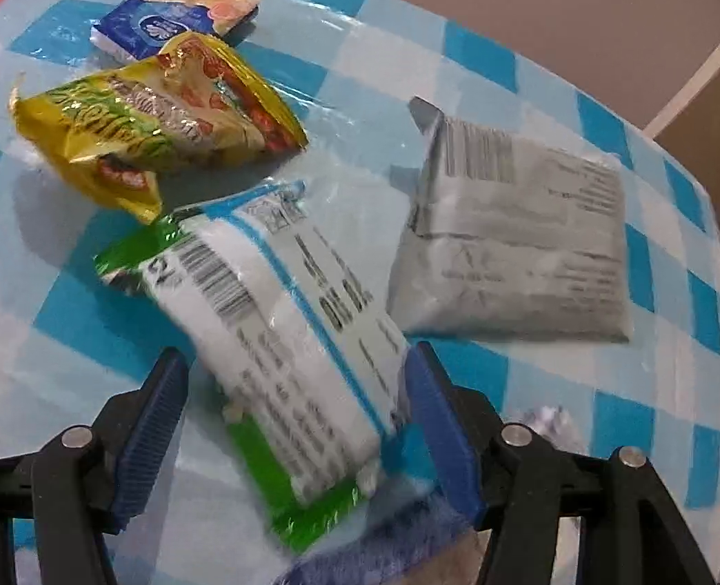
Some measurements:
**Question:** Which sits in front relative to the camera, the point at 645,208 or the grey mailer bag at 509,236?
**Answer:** grey mailer bag at 509,236

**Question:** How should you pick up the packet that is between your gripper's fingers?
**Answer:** Grip its sides gently, without crushing it.

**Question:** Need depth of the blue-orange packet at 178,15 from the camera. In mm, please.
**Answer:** 159

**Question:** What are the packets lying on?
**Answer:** They are lying on a blue and white checkered cloth.

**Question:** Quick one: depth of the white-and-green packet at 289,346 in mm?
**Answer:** 107

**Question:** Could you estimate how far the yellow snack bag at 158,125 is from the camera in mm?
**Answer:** 112

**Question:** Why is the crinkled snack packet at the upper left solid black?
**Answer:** It isn't solid black; that packet is mostly yellow with colourful printing.

